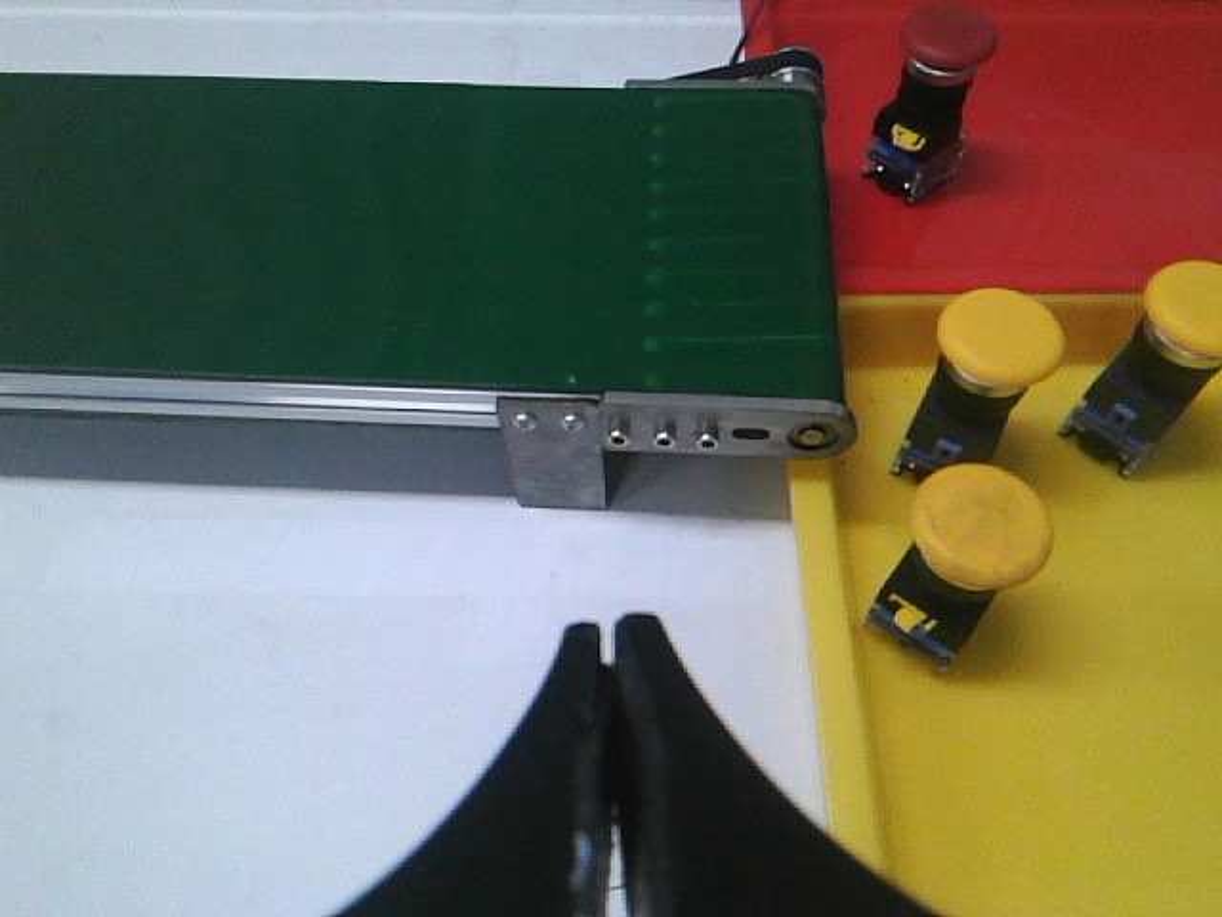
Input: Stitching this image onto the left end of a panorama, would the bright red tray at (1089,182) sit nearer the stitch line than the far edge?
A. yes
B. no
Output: A
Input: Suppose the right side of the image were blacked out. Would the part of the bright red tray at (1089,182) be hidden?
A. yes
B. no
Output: A
